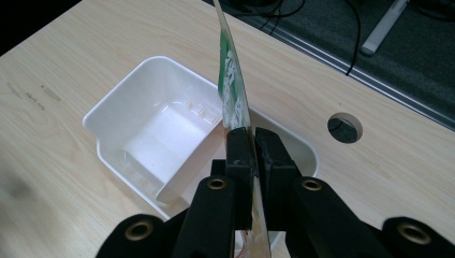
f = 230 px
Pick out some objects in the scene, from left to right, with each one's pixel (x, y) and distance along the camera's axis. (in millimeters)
1. white plastic bin: [160, 129]; 344 mm
2. black cable: [270, 14]; 1370 mm

